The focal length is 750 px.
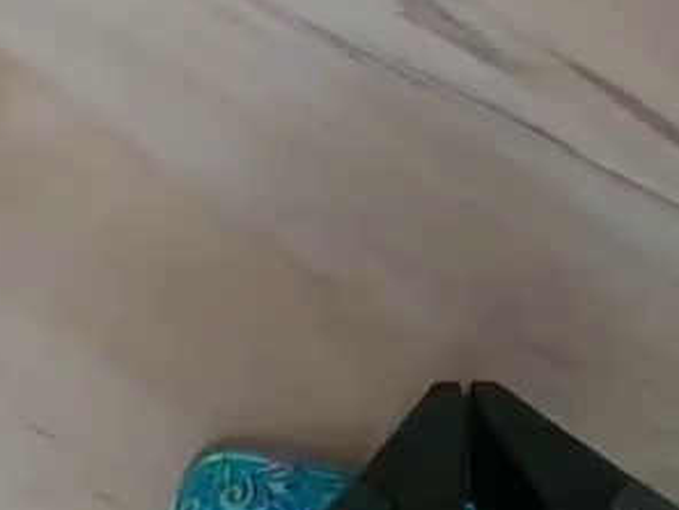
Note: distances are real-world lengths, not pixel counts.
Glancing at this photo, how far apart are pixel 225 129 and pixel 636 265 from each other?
62 mm

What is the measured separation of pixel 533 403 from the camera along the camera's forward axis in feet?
0.357

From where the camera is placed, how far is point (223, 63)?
108mm

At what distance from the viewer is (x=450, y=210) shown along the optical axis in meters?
0.107

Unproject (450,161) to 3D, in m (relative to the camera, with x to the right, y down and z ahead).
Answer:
(0.016, -0.013, 0.106)

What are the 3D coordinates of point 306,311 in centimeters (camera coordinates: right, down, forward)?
(-0.5, 0.8, 11.1)

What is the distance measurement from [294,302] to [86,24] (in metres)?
0.049

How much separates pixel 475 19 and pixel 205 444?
74 mm

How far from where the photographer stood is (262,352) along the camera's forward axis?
0.112 metres

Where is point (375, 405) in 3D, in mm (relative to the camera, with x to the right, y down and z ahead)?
(6, 23, 111)

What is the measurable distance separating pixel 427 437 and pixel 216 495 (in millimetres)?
43

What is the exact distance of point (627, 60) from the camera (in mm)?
102

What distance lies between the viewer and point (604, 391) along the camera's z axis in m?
0.107

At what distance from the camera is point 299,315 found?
0.111 m

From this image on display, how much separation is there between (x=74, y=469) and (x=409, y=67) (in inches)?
3.15

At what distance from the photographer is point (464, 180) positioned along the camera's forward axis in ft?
0.348

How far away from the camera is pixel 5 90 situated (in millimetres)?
112
